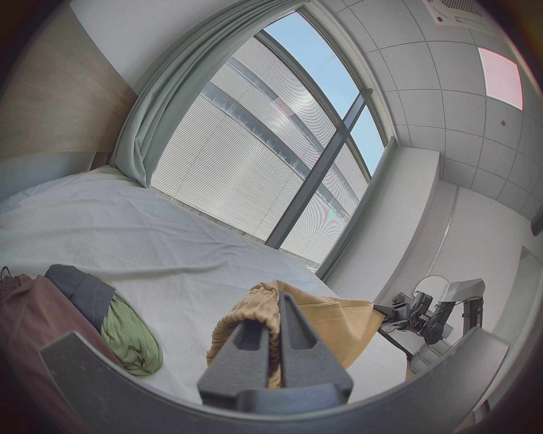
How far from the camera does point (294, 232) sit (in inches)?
63.77

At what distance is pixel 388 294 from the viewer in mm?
1699

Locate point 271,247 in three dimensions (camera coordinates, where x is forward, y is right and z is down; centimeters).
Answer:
(153.7, 0.4, 31.9)

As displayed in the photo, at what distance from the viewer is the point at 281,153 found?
1.313 meters

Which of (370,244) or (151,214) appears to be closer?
(151,214)

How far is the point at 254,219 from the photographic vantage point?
4.648 ft

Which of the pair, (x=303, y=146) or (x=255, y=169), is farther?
(x=303, y=146)

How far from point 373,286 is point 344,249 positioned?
654mm

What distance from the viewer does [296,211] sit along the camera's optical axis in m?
1.519

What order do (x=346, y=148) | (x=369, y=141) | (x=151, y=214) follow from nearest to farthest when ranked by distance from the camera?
(x=151, y=214) → (x=346, y=148) → (x=369, y=141)

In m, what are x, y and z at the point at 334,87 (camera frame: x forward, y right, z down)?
(1.328, 0.772, -1.580)

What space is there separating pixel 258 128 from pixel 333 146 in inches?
35.96

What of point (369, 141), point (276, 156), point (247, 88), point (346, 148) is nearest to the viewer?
point (247, 88)

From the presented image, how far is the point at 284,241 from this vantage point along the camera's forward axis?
158.5 cm

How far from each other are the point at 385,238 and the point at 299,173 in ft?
4.856

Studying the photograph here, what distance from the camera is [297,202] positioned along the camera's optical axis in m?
1.545

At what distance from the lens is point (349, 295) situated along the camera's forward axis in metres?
1.685

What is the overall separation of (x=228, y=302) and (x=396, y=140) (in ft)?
10.573

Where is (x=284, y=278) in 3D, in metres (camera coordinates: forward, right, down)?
(0.901, 0.085, 0.394)

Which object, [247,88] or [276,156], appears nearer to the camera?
[247,88]

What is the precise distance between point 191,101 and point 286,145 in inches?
34.95

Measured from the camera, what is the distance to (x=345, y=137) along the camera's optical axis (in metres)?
1.476

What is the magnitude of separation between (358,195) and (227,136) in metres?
1.974
